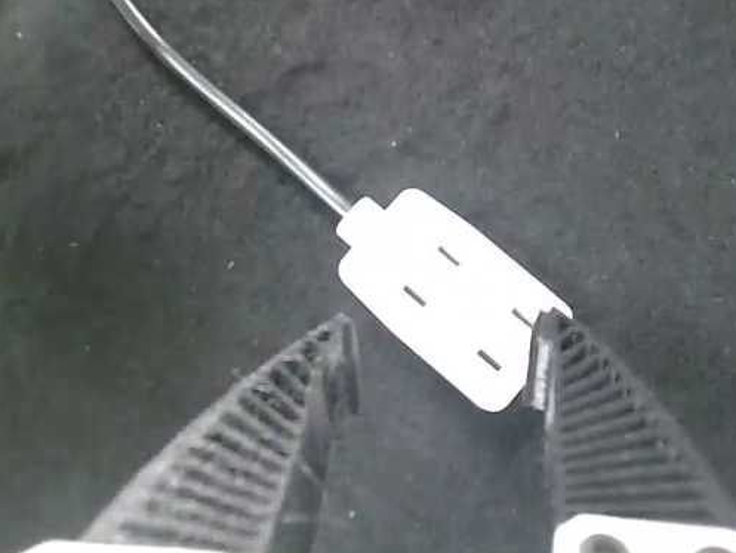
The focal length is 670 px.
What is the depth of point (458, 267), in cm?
14.6
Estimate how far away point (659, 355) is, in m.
0.163
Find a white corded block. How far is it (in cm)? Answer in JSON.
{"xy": [447, 292], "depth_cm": 14.6}
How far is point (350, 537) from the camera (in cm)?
15.8
